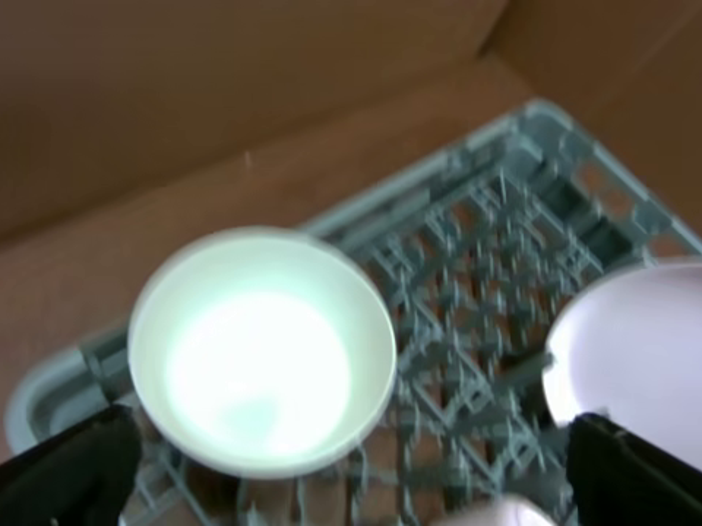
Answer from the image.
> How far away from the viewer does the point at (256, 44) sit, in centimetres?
Roughly 36.5 cm
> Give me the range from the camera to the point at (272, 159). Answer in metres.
Roughly 0.466 m
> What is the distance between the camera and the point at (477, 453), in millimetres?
Roughly 358 mm
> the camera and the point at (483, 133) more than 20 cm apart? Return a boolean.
True
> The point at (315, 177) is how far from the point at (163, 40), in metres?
Roughly 0.194 m
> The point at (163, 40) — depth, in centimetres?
Roughly 30.7 cm
